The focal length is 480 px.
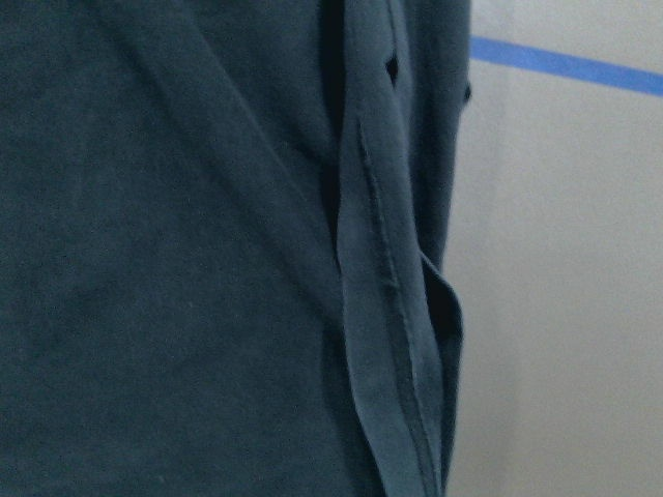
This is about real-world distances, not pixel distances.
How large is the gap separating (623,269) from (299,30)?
6.92 inches

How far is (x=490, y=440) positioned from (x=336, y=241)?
11.2cm

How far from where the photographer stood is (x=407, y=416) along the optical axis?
0.600 ft

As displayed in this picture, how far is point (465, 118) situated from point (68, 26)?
0.528 ft

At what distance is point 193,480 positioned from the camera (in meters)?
0.179

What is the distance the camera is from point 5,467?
0.566 feet

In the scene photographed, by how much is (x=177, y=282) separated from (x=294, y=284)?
0.045 meters

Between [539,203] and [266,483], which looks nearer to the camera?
[266,483]

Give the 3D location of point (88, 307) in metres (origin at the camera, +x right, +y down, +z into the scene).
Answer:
(-0.092, 0.023, 0.179)

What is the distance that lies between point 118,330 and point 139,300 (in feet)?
0.044

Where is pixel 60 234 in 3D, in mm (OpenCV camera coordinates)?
(-102, -5, 179)

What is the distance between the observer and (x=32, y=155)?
17.9 centimetres

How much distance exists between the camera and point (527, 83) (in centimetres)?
21.0

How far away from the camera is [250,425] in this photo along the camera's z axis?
0.598 ft

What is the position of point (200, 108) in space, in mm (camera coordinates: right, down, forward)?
(-50, -53, 182)

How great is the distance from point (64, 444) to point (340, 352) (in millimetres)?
107

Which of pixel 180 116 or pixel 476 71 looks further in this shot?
pixel 476 71

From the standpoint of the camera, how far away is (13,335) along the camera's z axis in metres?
0.177

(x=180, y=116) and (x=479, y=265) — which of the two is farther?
(x=479, y=265)

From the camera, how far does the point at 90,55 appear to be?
0.593 feet

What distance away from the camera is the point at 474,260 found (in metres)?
0.206
